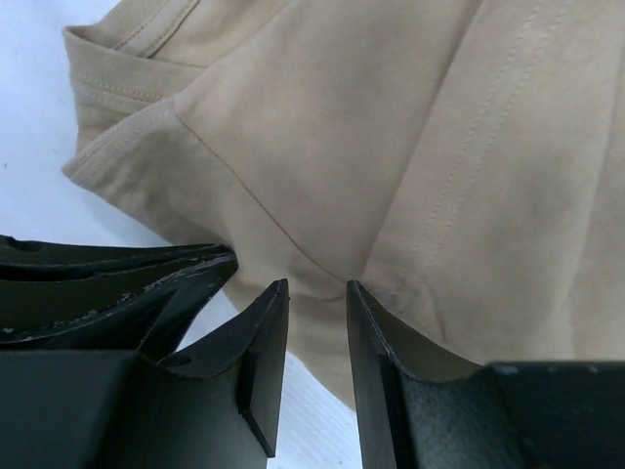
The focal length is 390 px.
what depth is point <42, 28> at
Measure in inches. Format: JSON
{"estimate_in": 6.8}
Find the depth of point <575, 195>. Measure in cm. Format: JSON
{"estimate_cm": 12.8}
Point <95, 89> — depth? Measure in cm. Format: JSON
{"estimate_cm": 16.6}
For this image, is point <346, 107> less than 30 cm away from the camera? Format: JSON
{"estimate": true}
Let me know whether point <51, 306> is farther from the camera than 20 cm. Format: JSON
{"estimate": false}
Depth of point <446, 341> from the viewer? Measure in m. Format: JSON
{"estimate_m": 0.161}
